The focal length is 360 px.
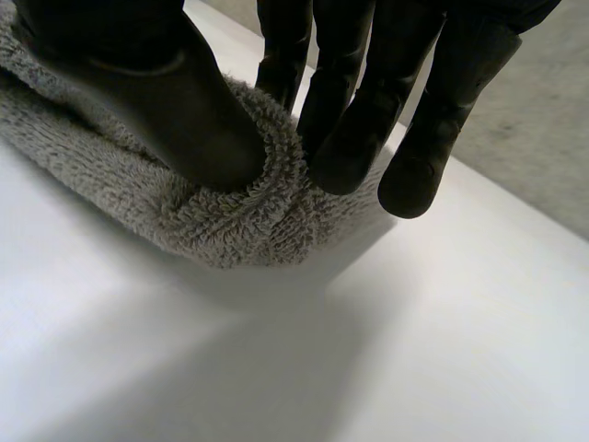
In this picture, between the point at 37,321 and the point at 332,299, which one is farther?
the point at 332,299

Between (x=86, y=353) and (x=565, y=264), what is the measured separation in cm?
51.9

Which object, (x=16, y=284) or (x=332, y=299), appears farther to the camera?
(x=332, y=299)

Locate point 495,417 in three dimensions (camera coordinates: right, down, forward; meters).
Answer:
(0.153, 0.150, 0.269)

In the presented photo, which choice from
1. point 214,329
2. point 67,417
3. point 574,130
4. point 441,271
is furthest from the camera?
point 574,130

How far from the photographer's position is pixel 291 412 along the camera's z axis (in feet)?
0.752

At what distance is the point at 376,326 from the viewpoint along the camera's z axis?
0.968 ft

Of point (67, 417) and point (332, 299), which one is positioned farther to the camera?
point (332, 299)

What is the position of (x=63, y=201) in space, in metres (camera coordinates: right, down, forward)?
(-0.178, -0.013, 0.281)

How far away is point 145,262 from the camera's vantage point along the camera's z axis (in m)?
0.269

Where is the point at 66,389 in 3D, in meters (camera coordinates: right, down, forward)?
(-0.125, 0.096, 0.201)

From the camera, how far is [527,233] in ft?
1.558

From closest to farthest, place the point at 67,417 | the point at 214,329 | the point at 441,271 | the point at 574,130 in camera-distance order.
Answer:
1. the point at 67,417
2. the point at 214,329
3. the point at 441,271
4. the point at 574,130

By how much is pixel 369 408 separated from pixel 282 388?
0.062 metres

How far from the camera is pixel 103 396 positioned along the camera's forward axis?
8.03 inches

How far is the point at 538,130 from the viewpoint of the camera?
0.520 metres

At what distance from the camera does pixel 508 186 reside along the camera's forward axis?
1.827 feet

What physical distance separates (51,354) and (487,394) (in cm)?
30.8

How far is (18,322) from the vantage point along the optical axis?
21.6cm

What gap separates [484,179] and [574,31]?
0.217 meters

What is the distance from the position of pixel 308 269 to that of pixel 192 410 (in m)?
0.143

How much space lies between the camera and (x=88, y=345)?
21.9 cm

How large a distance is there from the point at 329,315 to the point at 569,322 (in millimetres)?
272
